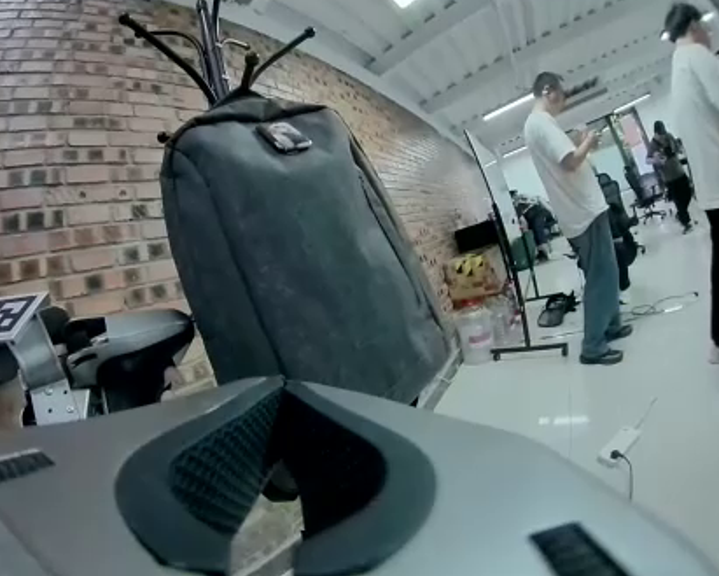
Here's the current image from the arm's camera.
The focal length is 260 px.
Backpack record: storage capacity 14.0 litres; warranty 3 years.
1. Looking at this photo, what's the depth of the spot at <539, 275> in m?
3.50 m.
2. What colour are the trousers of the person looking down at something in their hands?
Blue
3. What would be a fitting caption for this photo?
A gripper's view of a backpack hanging by a brick wall while people stand around a bright workspace.
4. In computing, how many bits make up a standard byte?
A standard byte is made up of eight bits.
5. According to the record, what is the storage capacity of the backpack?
The backpack's storage capacity is 14.0 litres.
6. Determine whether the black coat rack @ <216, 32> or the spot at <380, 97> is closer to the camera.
The black coat rack @ <216, 32>.
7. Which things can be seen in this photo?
A backpack, a coat rack, a brick wall, several people, a whiteboard on a stand, a power strip and some office chairs are in view.
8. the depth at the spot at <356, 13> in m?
1.44 m.
